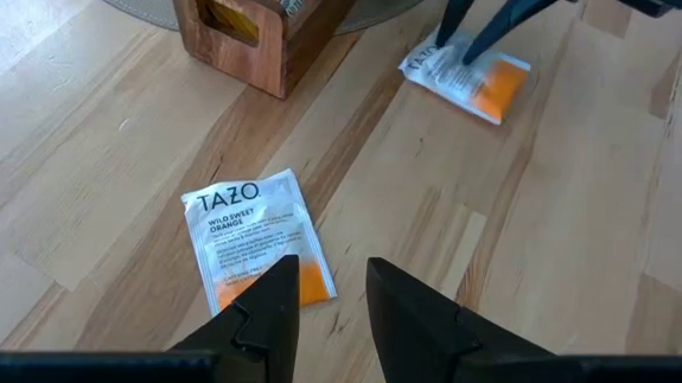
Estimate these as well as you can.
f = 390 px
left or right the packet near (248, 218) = left
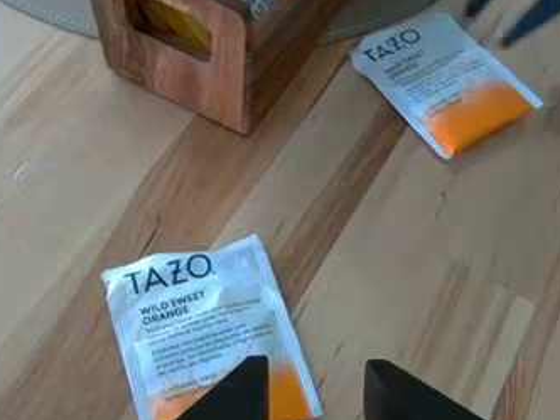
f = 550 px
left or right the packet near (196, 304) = left
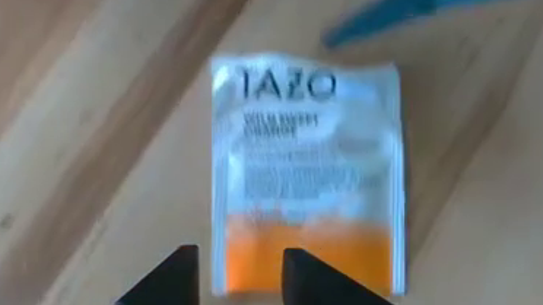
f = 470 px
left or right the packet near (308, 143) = right
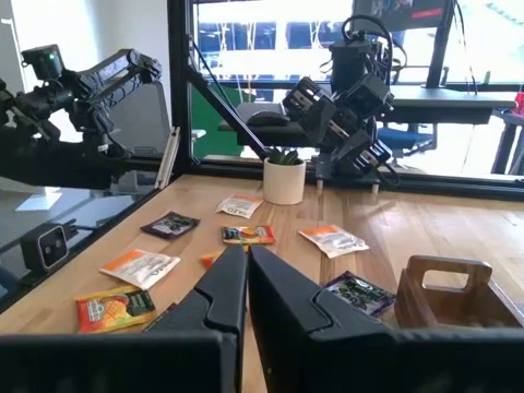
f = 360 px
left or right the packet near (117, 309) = left
